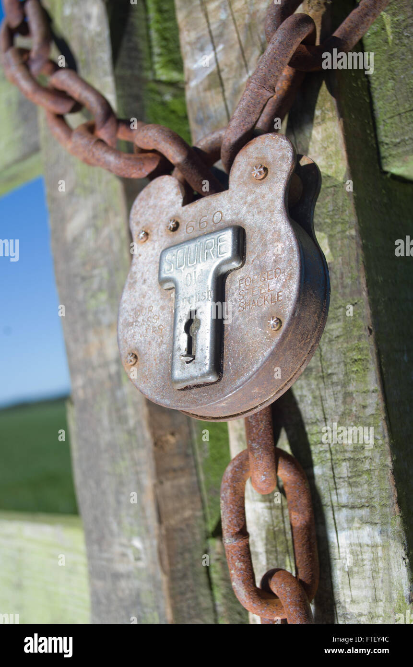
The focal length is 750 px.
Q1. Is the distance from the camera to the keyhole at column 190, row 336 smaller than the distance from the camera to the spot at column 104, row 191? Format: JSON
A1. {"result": true}

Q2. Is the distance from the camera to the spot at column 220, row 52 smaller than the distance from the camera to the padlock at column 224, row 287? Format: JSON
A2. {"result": false}

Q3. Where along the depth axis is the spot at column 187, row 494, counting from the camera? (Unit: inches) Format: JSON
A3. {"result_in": 11.7}

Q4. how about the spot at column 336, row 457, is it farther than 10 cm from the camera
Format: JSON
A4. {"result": true}

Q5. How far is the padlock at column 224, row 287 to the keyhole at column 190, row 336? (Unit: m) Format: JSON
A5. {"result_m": 0.017}

